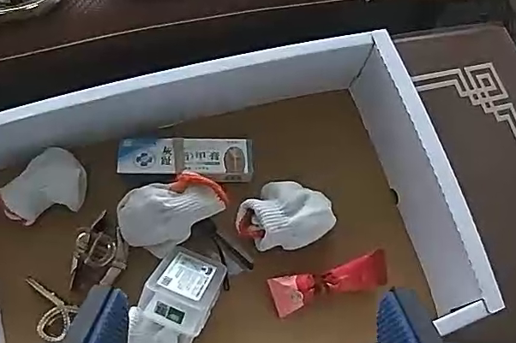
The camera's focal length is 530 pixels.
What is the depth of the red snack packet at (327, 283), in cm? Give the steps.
Real size ≈ 11.9 cm
Edges: (273, 299), (386, 268)
Size in pixels = sqrt((386 - 273)^2 + (299 - 268)^2) = 117 px
Distance from the camera = focal length * real size / size in pixels = 530 * 11.9 / 117 = 53.9 cm
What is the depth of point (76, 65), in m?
0.768
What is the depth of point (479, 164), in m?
0.609
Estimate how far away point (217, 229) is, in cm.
53.8
